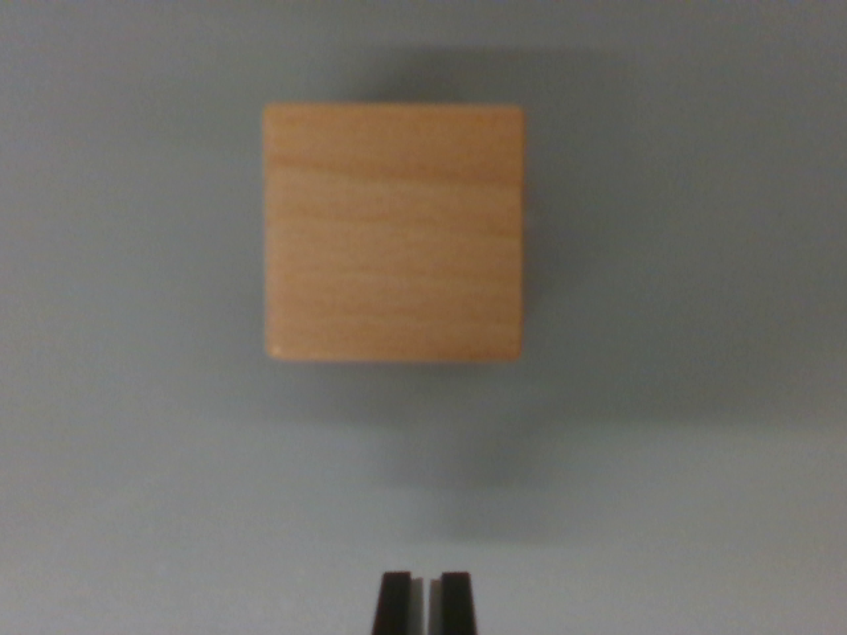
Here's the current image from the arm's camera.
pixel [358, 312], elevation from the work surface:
40 mm
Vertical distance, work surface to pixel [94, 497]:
0 mm
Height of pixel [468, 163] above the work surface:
40 mm
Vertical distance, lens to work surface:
178 mm
